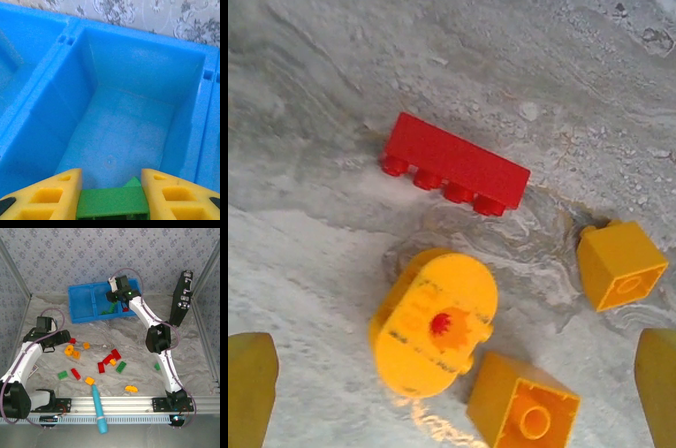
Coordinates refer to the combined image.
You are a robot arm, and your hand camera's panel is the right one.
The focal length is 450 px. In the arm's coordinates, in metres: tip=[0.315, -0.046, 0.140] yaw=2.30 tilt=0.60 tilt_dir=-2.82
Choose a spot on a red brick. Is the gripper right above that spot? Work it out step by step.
Red brick: at (454, 165)
Going straight down, the gripper lands at: (388, 289)
Offset right in the image ≈ 0.025 m
Offset up in the image ≈ 0.054 m
Image right, in the arm's axes = (cos(yaw), sin(yaw)) = (cos(2.30), sin(2.30)) = (-0.666, 0.746)
Image up, in the arm's axes = (-sin(yaw), cos(yaw)) = (-0.746, -0.666)
Move = offset right × image right + offset up × image up = 0.025 × (-0.666, 0.746) + 0.054 × (-0.746, -0.666) = (-0.057, -0.017) m
New position = tip + move = (0.315, -0.046) + (-0.057, -0.017) = (0.258, -0.063) m
Length of the move = √((-0.057)² + (-0.017)²) = 0.059 m
Lined up (within 0.02 m)? 0.059 ≥ 0.02, so no
